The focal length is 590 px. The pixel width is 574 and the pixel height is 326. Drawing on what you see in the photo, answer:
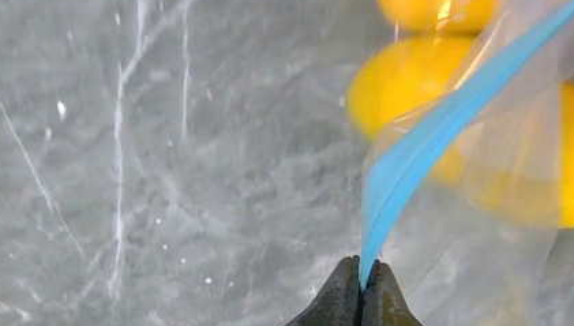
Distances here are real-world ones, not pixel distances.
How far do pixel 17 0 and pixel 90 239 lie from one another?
111 millimetres

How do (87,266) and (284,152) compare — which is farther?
(87,266)

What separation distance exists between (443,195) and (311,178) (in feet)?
0.205

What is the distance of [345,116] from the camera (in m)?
0.270

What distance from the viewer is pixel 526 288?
0.270 m

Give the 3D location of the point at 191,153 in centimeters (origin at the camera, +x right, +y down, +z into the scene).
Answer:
(-4.2, -0.4, 28.5)

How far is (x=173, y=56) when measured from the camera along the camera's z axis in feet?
0.912

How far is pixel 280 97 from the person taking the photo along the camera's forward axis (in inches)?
10.78

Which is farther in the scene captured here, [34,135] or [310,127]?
[34,135]

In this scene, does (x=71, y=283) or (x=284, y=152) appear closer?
(x=284, y=152)

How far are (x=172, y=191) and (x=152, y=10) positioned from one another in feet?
0.267

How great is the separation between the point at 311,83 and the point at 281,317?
0.115 meters

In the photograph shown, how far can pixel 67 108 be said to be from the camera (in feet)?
0.951

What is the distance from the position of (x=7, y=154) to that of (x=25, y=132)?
14 mm

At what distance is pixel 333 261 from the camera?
11.14 inches

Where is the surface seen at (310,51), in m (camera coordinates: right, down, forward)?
(0.012, -0.049, 0.268)

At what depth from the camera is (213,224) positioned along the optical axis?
0.289 metres

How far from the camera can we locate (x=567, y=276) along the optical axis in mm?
266

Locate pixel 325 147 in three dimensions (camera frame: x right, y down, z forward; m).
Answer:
(0.019, -0.007, 0.274)

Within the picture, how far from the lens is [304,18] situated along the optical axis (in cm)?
26.6

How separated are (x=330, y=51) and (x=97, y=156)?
4.66 inches
